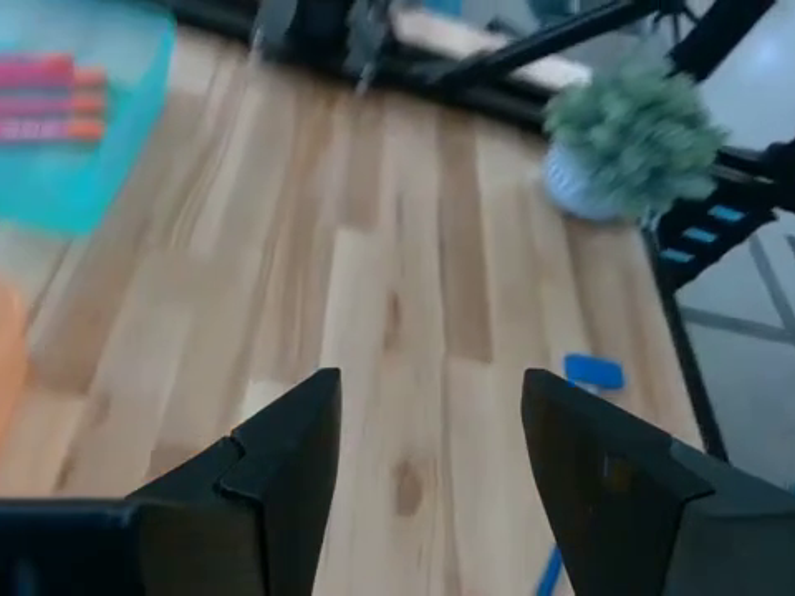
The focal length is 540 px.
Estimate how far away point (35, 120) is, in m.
0.406
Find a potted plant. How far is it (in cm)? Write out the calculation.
Location: (638, 139)
Opposite edges: (631, 216), (639, 64)
Span in the image = sqrt((639 - 631)**2 + (216 - 64)**2) = 152 px
Actual span ~ 13.0 cm
Depth = focal length * actual span / span in the image = 540 * 13.0 / 152 = 46.2 cm
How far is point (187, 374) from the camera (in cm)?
33.7
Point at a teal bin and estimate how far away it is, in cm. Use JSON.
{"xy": [45, 187], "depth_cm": 37.5}
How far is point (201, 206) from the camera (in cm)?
41.1
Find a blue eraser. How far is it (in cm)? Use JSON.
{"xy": [590, 371], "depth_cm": 43.1}
